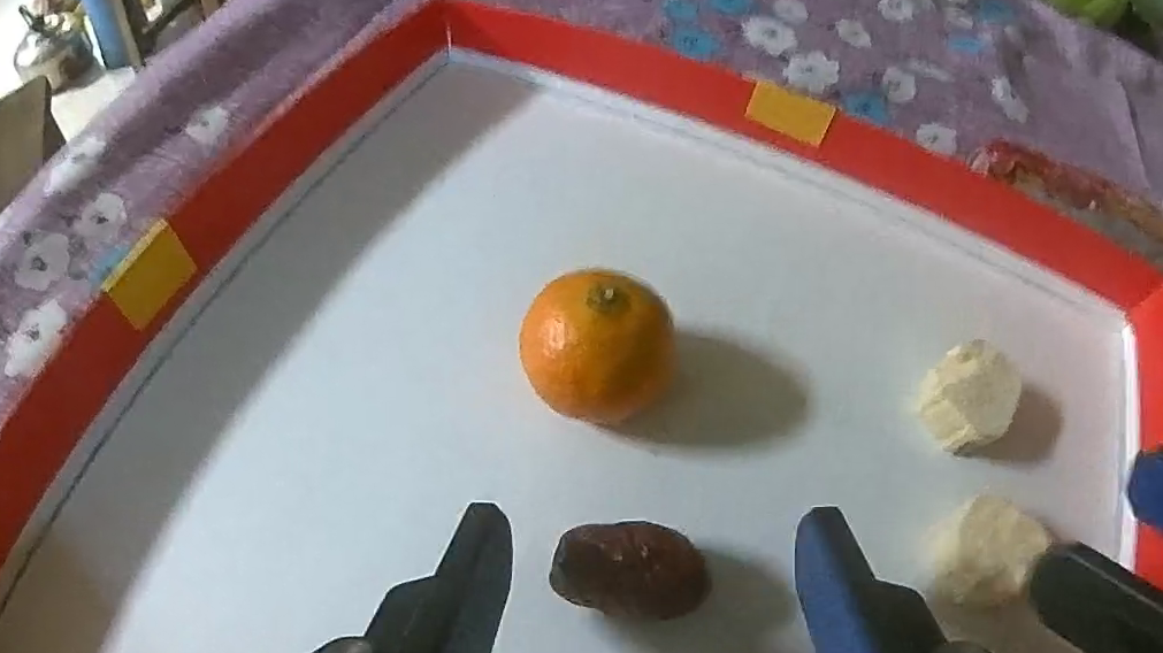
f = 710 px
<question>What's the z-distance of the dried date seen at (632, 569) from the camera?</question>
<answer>12.7cm</answer>
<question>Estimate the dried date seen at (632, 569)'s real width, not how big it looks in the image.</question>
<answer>1.9cm</answer>
